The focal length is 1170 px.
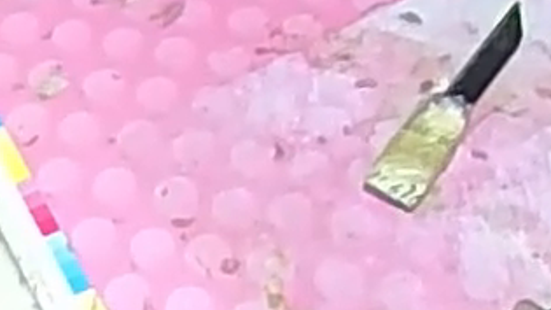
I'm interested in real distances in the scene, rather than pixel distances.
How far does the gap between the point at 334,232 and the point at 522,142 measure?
59mm

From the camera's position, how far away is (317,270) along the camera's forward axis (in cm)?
28.8

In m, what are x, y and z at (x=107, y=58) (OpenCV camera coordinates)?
(-0.048, -0.028, 0.334)

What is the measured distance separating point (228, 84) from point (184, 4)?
0.037m

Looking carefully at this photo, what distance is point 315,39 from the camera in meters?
0.339

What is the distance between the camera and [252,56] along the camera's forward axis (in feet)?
1.094

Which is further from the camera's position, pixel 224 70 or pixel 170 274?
pixel 224 70

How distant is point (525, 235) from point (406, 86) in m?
0.056

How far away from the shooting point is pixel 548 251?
0.295 m

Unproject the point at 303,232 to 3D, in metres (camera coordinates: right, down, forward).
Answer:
(0.007, 0.019, 0.295)

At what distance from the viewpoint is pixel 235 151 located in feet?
1.022

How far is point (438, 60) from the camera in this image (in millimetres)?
335

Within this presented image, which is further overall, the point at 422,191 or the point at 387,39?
the point at 387,39

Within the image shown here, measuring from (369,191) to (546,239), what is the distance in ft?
0.147

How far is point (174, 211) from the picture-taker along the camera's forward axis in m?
0.300

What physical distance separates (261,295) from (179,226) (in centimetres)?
3.0

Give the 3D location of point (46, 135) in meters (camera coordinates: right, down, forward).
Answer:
(-0.063, -0.005, 0.317)

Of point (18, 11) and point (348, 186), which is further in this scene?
point (18, 11)

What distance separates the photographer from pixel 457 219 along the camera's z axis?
29.8 cm

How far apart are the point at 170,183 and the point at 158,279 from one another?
0.029 m

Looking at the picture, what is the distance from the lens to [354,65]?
1.091 ft
